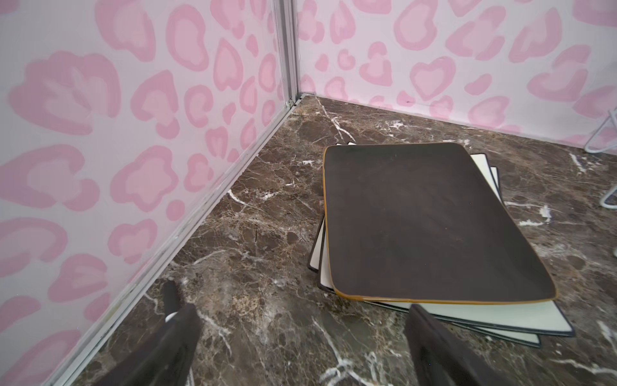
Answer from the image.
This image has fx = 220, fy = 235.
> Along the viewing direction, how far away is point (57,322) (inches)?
Its depth is about 9.6 in.
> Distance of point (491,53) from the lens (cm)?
About 35.2 cm from the camera.
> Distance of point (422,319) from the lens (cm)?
About 8.4 cm from the camera.
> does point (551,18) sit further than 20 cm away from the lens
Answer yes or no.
Yes.
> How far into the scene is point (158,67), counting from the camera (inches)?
Approximately 10.6 in.
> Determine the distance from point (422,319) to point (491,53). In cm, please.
Roughly 45.6 cm.
